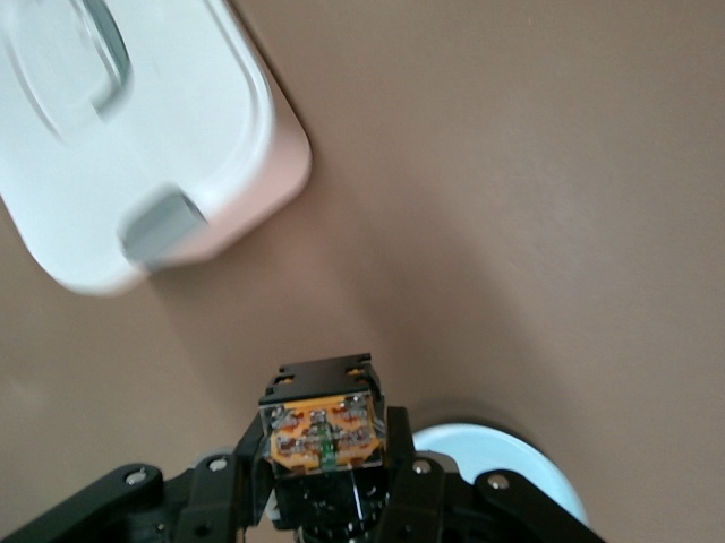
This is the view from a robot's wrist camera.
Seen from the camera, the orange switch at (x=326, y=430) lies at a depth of 12.8 cm.
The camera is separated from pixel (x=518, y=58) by 37.8 cm.
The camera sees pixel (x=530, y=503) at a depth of 10.0 cm.
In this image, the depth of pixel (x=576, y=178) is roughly 37.1 cm.
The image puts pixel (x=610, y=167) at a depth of 36.3 cm.
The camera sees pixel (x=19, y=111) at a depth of 34.5 cm.
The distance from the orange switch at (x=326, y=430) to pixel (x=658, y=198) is 35.4 cm.
